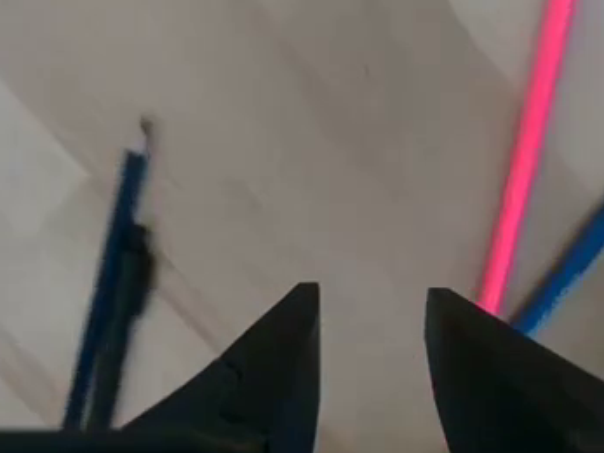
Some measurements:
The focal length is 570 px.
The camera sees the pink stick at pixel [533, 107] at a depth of 0.177 m.
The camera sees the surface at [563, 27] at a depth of 0.165 m.
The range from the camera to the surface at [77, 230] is 0.238 m.
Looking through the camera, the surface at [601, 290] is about 0.197 m away.
